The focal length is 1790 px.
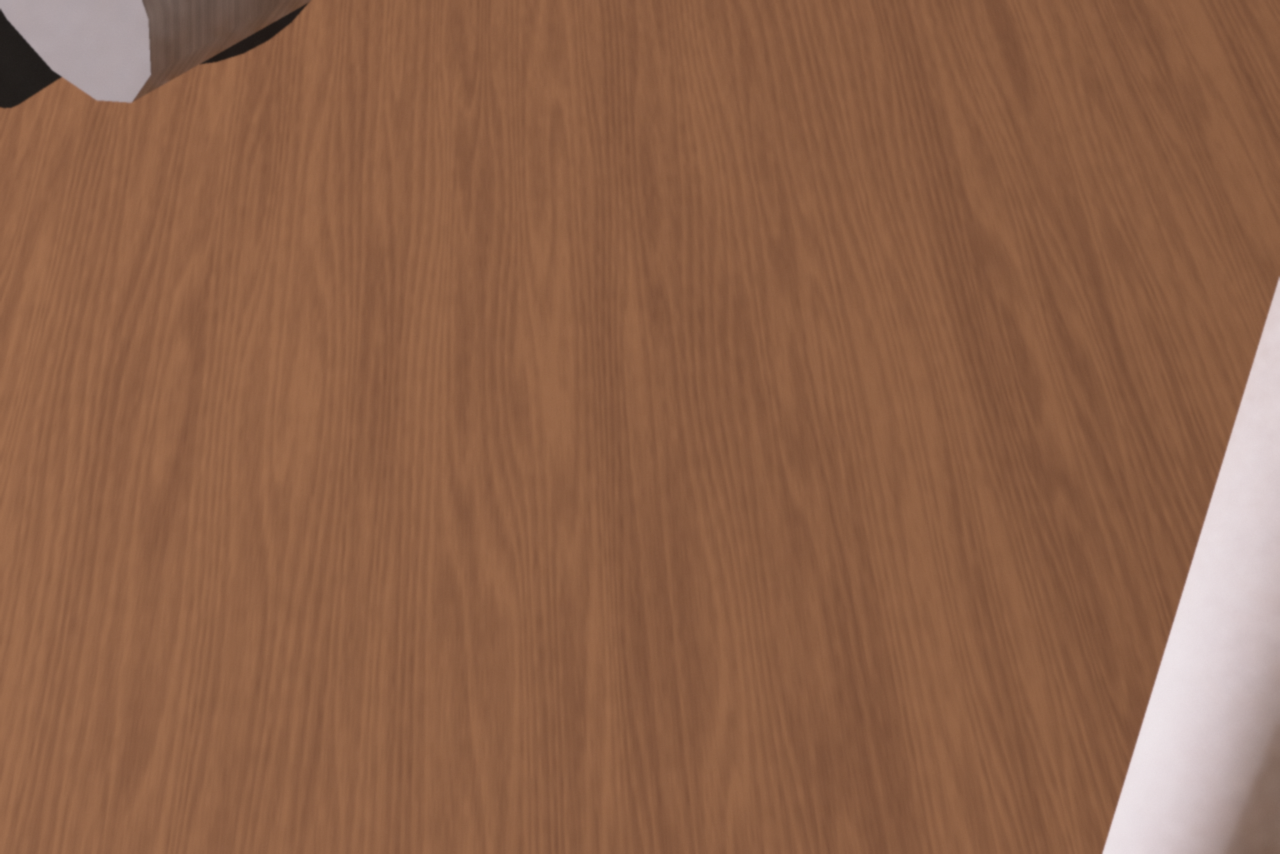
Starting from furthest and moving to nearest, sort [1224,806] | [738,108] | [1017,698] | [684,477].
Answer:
[738,108] → [684,477] → [1017,698] → [1224,806]

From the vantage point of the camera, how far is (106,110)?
0.955 metres

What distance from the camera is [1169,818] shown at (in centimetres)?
43.5

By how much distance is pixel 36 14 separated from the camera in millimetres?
298

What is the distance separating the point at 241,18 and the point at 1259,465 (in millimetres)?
211

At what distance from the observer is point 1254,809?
0.420 meters

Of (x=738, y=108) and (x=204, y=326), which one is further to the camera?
(x=738, y=108)

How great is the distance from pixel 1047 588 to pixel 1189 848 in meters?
0.317

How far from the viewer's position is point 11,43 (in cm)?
42.2

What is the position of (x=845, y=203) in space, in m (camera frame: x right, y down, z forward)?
(0.105, -0.114, 0.914)

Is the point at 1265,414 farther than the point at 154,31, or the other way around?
the point at 1265,414

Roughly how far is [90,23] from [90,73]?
0.012 m

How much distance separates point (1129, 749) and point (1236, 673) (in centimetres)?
32.2

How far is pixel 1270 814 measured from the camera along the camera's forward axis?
422 mm

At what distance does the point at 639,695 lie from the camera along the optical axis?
27.95 inches

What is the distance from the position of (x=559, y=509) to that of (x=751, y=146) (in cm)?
26.8

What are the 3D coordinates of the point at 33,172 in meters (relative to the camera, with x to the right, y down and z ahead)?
(-0.312, -0.131, 0.919)

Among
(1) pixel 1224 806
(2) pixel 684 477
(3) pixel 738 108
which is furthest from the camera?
(3) pixel 738 108

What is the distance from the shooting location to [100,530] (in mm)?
761

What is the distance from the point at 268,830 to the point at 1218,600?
40.3cm

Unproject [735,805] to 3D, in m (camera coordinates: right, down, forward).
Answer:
(0.036, 0.144, 0.677)

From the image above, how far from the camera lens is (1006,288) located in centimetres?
87.4

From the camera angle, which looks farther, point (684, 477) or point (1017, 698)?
point (684, 477)
